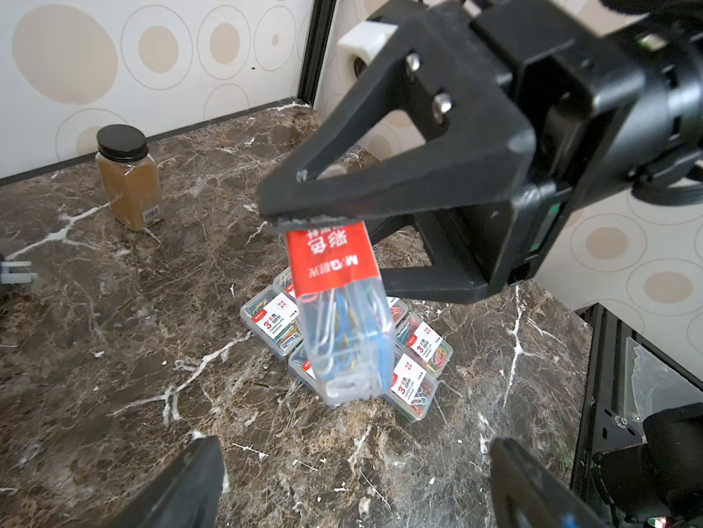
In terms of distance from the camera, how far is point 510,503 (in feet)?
0.27

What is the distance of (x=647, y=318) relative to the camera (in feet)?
1.88

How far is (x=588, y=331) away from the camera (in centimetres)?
55.4

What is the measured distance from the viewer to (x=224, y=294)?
385 mm

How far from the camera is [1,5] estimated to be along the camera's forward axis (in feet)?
1.10

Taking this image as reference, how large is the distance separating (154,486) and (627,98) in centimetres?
14.0

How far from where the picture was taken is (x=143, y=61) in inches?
18.39

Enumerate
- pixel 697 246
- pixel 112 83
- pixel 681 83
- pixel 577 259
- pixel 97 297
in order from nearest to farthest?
pixel 681 83, pixel 97 297, pixel 112 83, pixel 697 246, pixel 577 259

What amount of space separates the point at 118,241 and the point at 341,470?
0.34 m

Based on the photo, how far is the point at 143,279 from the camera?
1.197 feet

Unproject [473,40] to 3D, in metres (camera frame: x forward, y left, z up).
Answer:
(0.097, -0.036, 0.062)

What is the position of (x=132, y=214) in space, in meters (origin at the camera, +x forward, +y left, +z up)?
(0.376, 0.251, 0.052)

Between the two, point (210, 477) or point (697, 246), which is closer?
point (210, 477)

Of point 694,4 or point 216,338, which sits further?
point 216,338

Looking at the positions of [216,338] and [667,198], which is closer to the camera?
[667,198]

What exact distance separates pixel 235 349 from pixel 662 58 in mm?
365

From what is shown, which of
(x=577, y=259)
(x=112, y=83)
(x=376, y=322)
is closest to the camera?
(x=376, y=322)

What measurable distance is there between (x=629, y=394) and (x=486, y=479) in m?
0.30

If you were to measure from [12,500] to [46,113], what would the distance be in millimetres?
404

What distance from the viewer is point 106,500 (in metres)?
0.25

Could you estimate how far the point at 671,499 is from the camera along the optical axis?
0.31 m

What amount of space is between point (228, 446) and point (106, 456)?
94mm

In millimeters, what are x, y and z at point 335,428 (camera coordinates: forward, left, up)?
(336, 16, -159)
